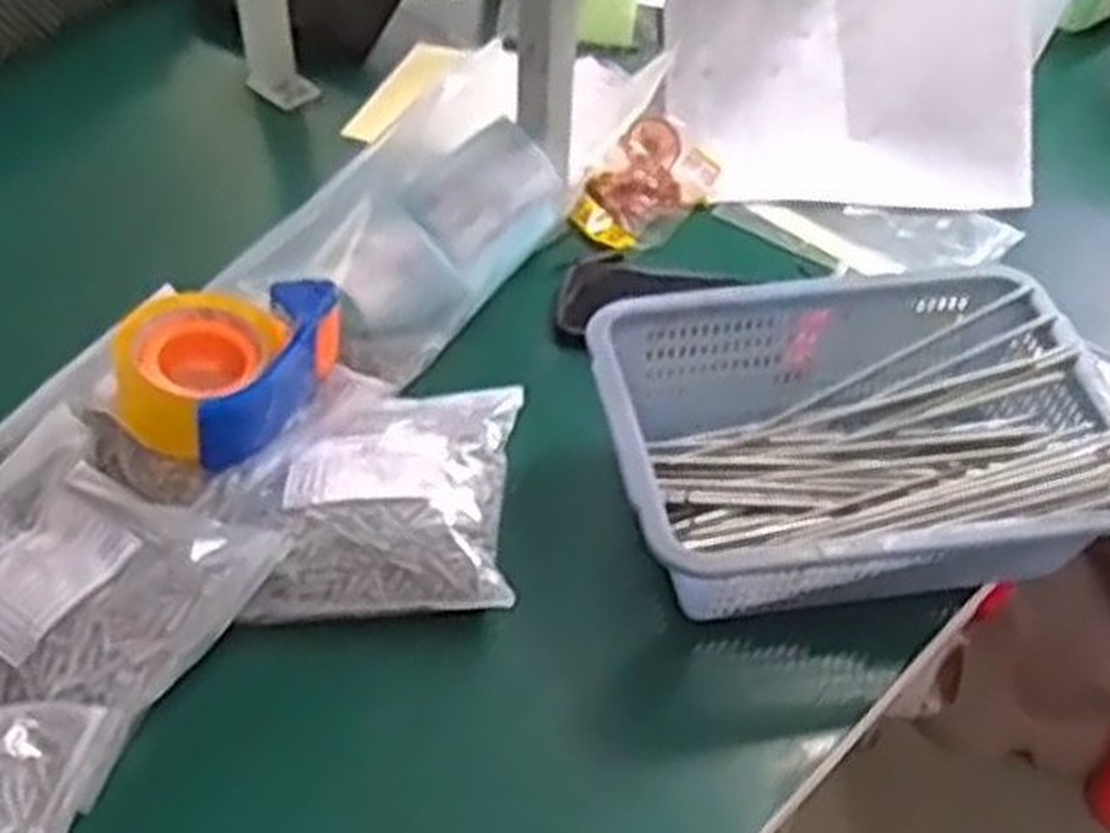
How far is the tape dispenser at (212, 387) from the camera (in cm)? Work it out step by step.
Opposite edges: (110, 351), (339, 351)
True span ≈ 14.9 cm
Apparent span = 339 - 110 = 229 px
Focal length ≈ 1290 px
Distance from the camera = focal length * true span / apparent span = 1290 * 14.9 / 229 = 83.9 cm
